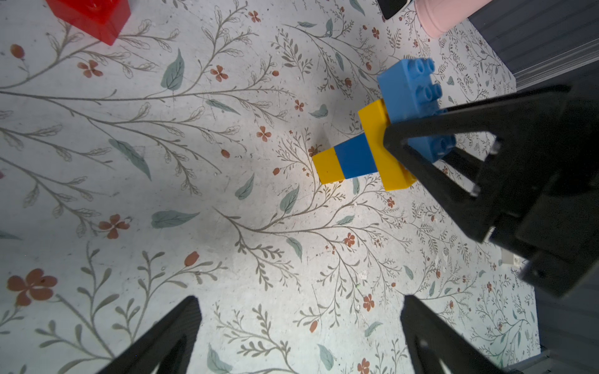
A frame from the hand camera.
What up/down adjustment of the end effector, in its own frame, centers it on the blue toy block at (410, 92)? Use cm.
up 7.9 cm
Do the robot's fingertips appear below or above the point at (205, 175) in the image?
below
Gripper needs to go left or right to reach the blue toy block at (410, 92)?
right
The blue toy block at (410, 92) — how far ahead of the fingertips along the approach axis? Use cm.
6.5 cm
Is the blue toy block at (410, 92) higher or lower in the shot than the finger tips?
higher
